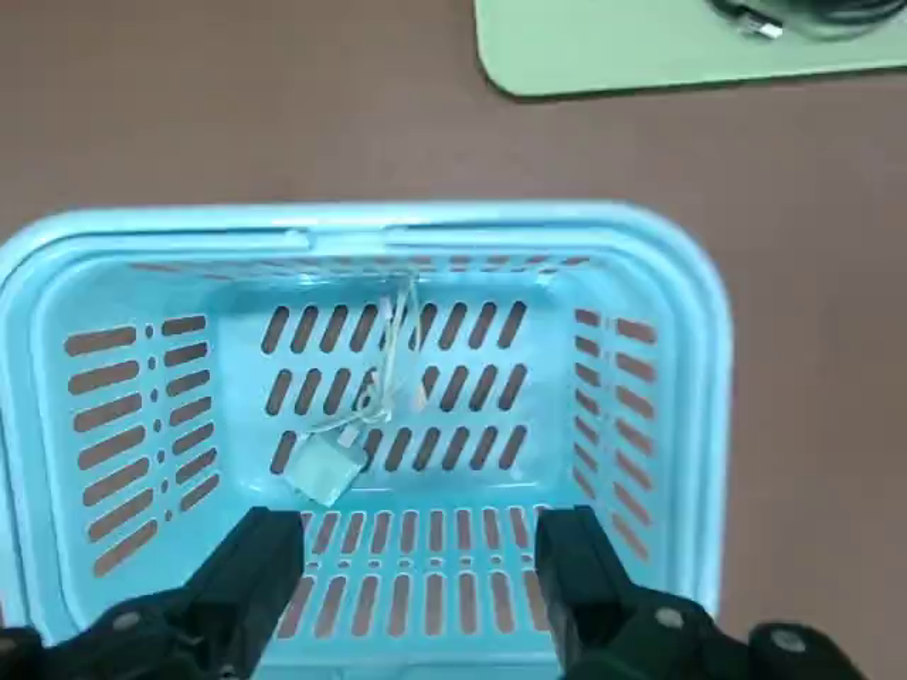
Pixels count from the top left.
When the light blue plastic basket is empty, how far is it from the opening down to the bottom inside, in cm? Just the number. 17.9
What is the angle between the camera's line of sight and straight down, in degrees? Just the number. 8
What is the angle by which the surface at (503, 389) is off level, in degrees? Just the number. 1
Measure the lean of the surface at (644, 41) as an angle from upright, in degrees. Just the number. 89
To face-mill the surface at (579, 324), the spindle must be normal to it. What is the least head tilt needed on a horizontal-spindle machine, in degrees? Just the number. 6
